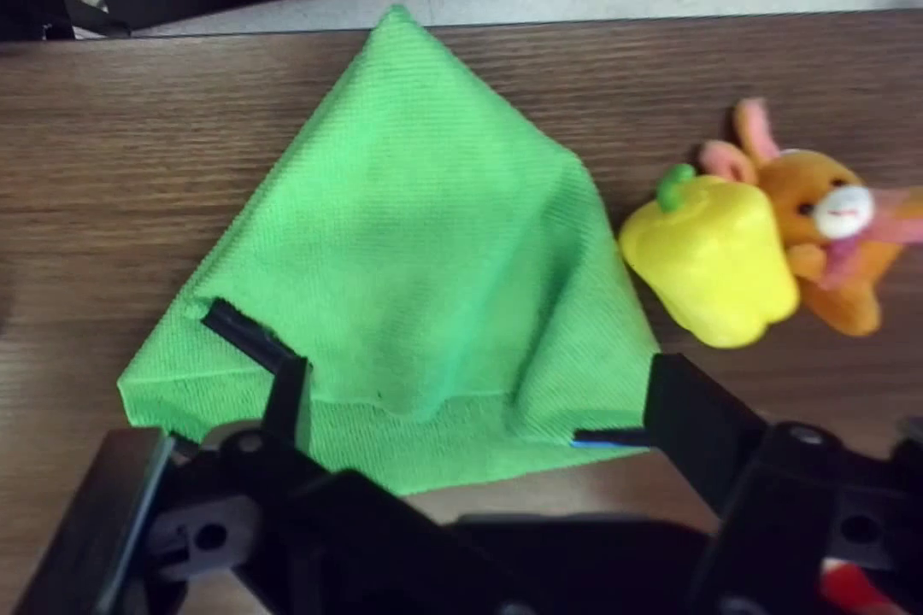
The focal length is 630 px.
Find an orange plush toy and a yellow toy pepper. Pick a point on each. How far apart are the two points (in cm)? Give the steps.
Orange plush toy: pixel (820, 213), depth ≈ 21.9 cm
Yellow toy pepper: pixel (714, 260), depth ≈ 22.1 cm
Gap across the image ≈ 4.0 cm
Depth gap = 22.1 - 21.9 = 0.2 cm
Straight-line distance = √(gap across the image² + depth gap²) = √(4.0² + 0.2²) = 4.0 cm
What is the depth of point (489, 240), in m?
0.242
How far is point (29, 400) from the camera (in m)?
0.270
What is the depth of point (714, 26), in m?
0.231
